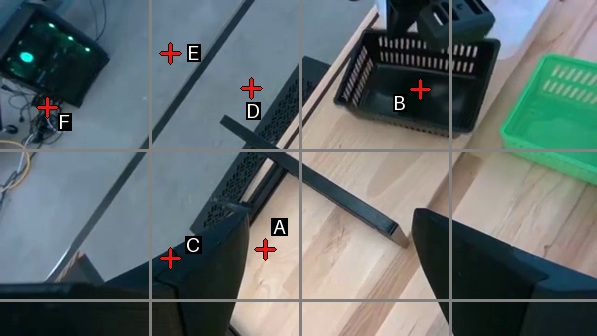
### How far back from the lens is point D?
roughly 1.7 m

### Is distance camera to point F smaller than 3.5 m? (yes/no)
yes

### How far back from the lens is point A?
roughly 0.4 m

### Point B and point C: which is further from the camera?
point B

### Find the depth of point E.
roughly 2.0 m

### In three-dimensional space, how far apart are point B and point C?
roughly 0.4 m

